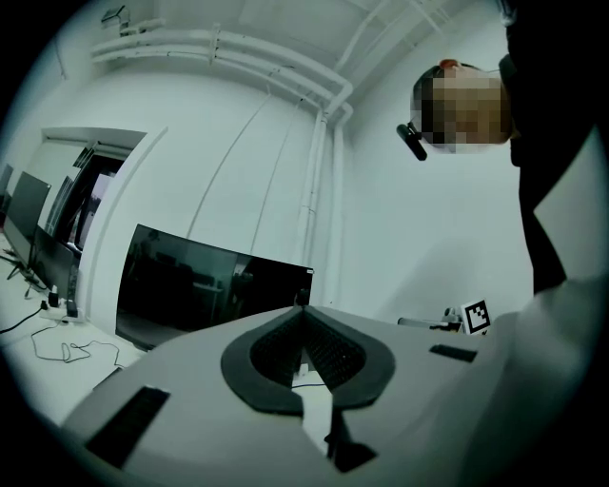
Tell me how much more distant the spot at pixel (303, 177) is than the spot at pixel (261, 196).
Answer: 16 cm
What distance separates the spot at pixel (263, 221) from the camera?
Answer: 73 cm
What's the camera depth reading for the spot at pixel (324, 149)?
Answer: 109 cm
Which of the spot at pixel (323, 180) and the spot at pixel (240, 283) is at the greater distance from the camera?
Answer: the spot at pixel (323, 180)
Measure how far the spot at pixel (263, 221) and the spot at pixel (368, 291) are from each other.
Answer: 74 cm
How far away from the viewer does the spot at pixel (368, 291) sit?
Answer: 81 cm
